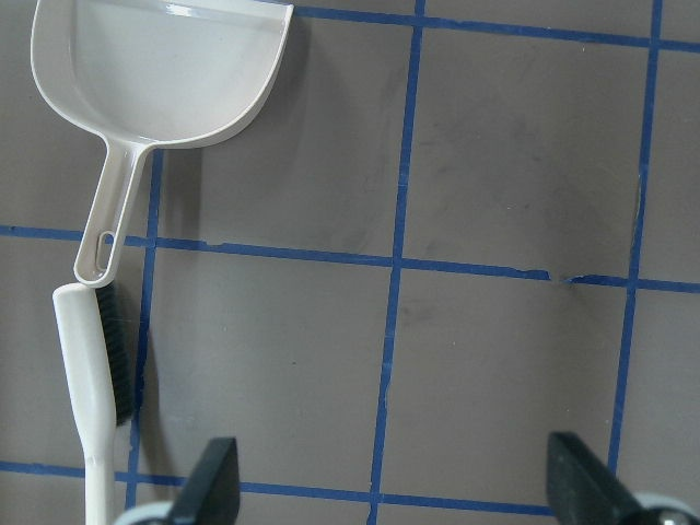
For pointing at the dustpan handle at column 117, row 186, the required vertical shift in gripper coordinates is up.
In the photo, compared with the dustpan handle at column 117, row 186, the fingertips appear lower.
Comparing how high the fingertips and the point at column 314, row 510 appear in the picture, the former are higher.
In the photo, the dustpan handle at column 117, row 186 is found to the left of the gripper.
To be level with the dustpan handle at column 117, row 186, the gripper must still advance 11.9 in.
